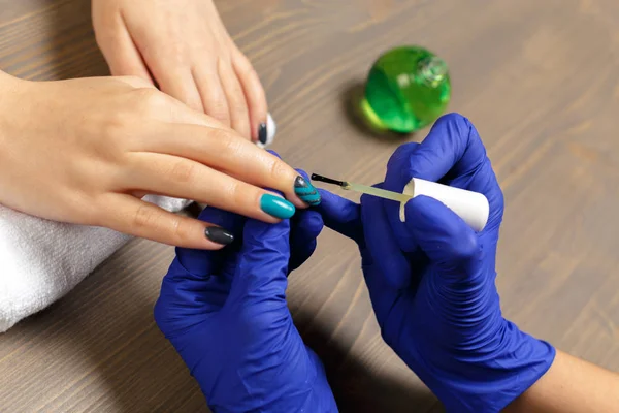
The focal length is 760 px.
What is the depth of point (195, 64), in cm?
37.1
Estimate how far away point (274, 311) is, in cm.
30.7
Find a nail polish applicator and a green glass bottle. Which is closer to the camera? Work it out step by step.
Nail polish applicator: at (427, 188), depth ≈ 30.4 cm
Green glass bottle: at (406, 90), depth ≈ 39.0 cm
Depths: 30.4 < 39.0
Closer: nail polish applicator
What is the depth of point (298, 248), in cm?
33.7
